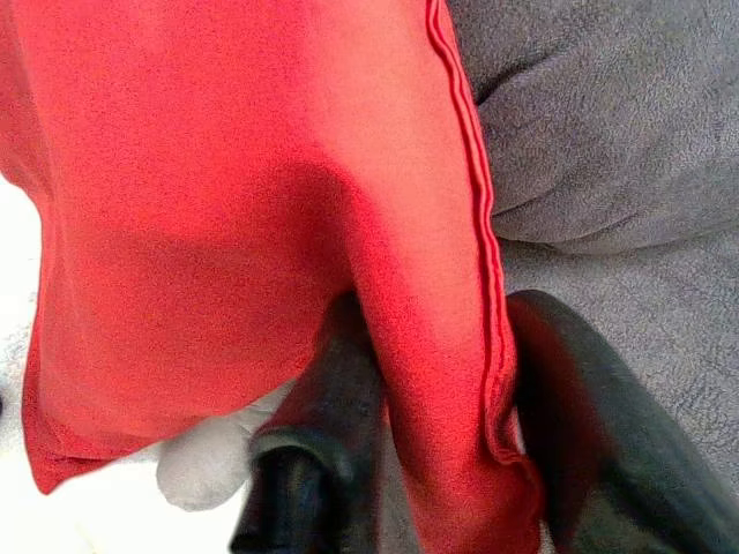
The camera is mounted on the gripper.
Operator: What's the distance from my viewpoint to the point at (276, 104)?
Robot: Approximately 7.3 centimetres.
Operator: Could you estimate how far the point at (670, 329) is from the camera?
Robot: Approximately 17.3 centimetres.
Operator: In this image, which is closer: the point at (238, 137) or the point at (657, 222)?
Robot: The point at (238, 137).
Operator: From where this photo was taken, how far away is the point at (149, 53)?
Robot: Approximately 8.5 centimetres.
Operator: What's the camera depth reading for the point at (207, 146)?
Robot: Approximately 8.3 centimetres.
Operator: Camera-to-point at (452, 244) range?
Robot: Approximately 7.1 centimetres.
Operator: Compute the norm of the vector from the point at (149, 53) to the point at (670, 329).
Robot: Approximately 18.6 centimetres.
